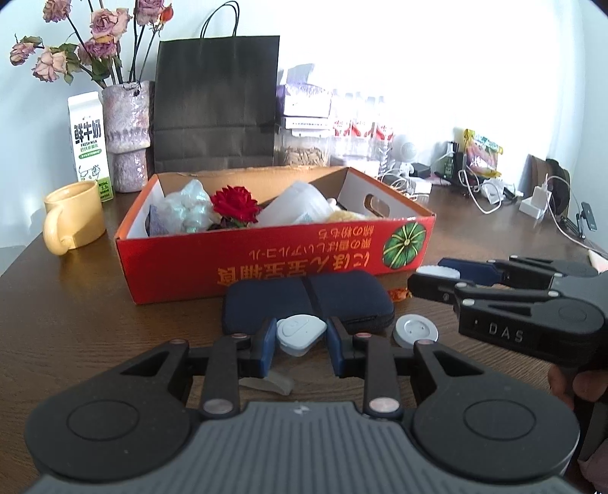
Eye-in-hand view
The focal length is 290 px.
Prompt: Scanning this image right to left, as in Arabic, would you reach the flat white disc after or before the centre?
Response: before

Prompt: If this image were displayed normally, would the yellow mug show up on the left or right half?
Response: left

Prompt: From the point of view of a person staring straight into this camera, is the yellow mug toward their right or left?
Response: right

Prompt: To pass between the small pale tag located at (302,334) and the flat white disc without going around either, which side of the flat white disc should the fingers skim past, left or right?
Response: left

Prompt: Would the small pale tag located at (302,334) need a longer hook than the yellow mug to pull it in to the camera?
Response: no

